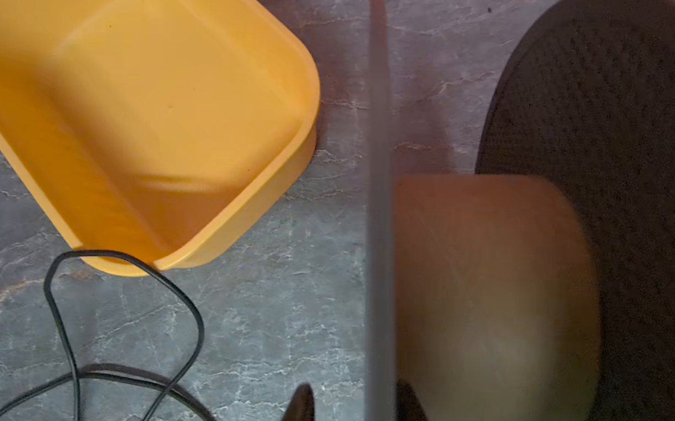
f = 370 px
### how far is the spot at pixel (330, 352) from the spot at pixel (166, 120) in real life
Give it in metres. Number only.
0.199

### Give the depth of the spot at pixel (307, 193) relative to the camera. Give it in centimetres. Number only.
26.6

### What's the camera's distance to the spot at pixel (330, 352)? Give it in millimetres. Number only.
240

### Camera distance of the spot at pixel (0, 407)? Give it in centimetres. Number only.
25.0

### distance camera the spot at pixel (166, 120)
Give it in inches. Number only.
11.2

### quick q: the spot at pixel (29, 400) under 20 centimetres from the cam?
no

